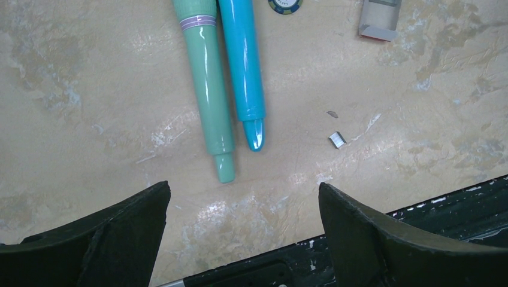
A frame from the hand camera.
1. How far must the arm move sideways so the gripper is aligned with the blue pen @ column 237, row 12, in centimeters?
1.2 centimeters to the left
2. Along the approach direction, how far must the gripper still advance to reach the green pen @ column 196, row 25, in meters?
around 0.175 meters
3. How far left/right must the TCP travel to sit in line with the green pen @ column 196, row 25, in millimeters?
52 millimeters to the left
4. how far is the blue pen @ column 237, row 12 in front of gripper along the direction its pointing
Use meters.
around 0.187 meters
